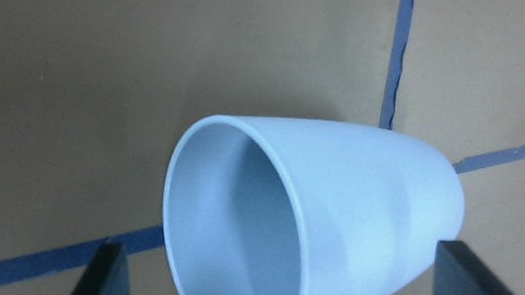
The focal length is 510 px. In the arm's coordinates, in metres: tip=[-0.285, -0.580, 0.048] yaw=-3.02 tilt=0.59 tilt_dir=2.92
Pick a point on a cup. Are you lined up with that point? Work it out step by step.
Cup: pixel (301, 220)
Where the gripper would land: (279, 254)
Gap right in the image ≈ -0.002 m
Gap up in the image ≈ 0.021 m
Image right, in the arm's axes = (cos(yaw), sin(yaw)) = (cos(-3.02), sin(-3.02)) = (-0.993, -0.121)
Image up, in the arm's axes = (-sin(yaw), cos(yaw)) = (0.121, -0.993)
Move = gap right × image right + gap up × image up = -0.002 × (-0.993, -0.121) + 0.021 × (0.121, -0.993) = (0.005, -0.021) m
Goal = tip + move = (-0.285, -0.580) + (0.005, -0.021) = (-0.280, -0.601) m
Distance to move = √(0.005² + (-0.021)²) = 0.022 m
Lined up (within 0.02 m)? 0.022 ≥ 0.02, so no
